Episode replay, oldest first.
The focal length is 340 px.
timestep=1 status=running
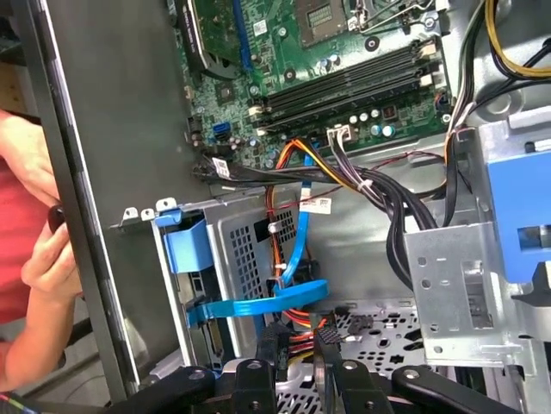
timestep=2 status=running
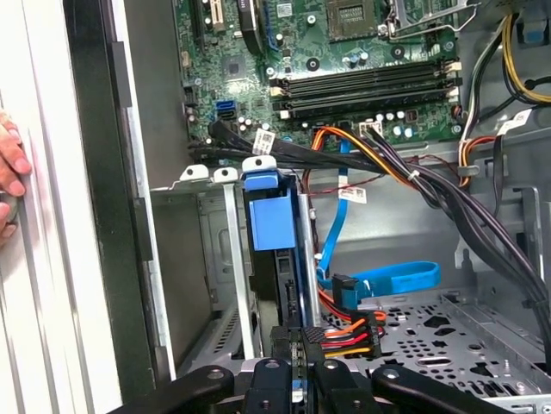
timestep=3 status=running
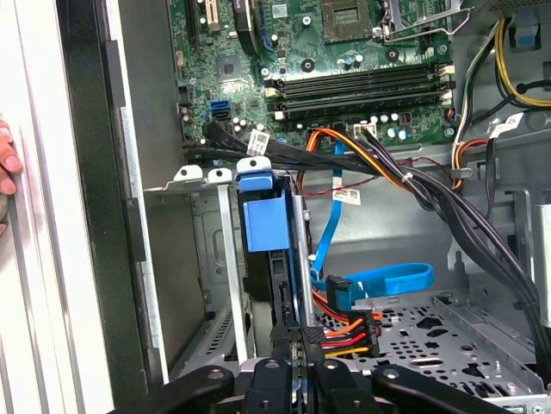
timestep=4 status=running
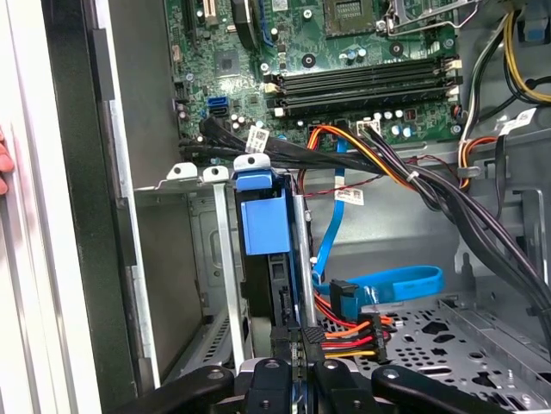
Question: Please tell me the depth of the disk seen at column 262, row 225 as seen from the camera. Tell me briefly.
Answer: Estimated at 6.5 inches.

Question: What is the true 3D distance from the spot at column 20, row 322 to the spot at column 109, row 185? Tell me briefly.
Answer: ~11.7 inches

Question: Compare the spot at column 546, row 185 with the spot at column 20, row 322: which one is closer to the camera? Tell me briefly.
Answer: Going with the spot at column 546, row 185.

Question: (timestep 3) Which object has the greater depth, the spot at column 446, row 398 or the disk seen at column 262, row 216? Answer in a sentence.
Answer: I think the disk seen at column 262, row 216.

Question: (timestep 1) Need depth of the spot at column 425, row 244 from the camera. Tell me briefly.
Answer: Close to 5.7 inches.

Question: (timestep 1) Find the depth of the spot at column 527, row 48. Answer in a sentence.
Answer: I'd say 9.4 inches.

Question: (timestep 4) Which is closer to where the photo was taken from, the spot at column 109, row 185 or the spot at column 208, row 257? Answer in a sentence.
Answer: The spot at column 109, row 185 sits closer.

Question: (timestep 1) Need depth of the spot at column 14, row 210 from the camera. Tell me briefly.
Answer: About 24.5 inches from the camera.

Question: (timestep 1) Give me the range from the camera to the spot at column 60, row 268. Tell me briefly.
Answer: 17.5 inches or so.

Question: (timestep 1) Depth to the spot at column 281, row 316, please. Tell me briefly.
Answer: 11.1 inches.

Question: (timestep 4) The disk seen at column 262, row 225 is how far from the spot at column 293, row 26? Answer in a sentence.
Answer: I get 8.4 inches.

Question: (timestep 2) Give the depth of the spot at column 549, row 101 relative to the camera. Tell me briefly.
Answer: Estimated at 10.0 inches.

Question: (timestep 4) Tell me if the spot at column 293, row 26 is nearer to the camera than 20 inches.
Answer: Yes

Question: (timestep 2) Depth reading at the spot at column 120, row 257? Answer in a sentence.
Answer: It's 6.5 inches away.

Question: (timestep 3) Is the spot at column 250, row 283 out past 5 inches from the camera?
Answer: Yes

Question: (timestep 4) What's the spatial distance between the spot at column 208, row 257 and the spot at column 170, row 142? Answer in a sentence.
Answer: It comes to 4.5 inches.

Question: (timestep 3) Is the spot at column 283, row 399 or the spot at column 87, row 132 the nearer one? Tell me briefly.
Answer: The spot at column 283, row 399.

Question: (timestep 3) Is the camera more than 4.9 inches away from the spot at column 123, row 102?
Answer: Yes

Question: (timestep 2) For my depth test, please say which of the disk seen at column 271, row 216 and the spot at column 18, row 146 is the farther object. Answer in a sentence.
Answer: The spot at column 18, row 146 is deeper.

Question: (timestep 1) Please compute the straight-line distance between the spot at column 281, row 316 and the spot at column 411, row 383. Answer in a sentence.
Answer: The distance is about 7.2 inches.

